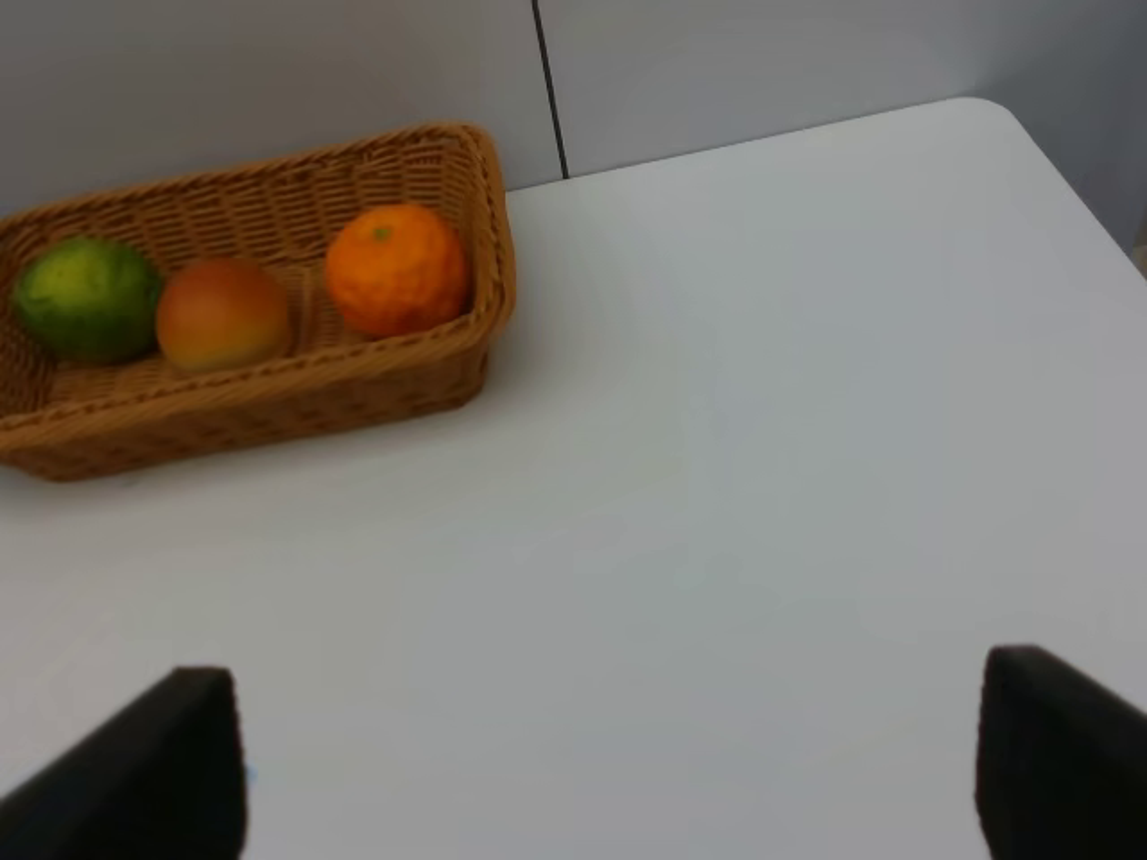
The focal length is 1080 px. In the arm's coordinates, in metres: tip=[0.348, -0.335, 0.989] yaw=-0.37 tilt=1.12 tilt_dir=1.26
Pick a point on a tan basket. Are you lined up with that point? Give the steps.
Tan basket: pixel (250, 405)
Spot straight below the gripper: below the picture
Gap right in the picture ≈ -0.182 m
Gap up in the picture ≈ 0.287 m
Picture right, in the arm's axes = (cos(yaw), sin(yaw)) = (cos(-0.37), sin(-0.37)) = (0.932, -0.362)
Picture up, in the arm's axes = (-sin(yaw), cos(yaw)) = (0.362, 0.932)
Move = gap right × picture right + gap up × picture up = -0.182 × (0.932, -0.362) + 0.287 × (0.362, 0.932) = (-0.066, 0.333) m
New position = tip + move = (0.348, -0.335) + (-0.066, 0.333) = (0.282, -0.002) m
Length of the move = √((-0.066)² + 0.333²) = 0.339 m
Lined up (within 0.02 m)? 0.339 ≥ 0.02, so no
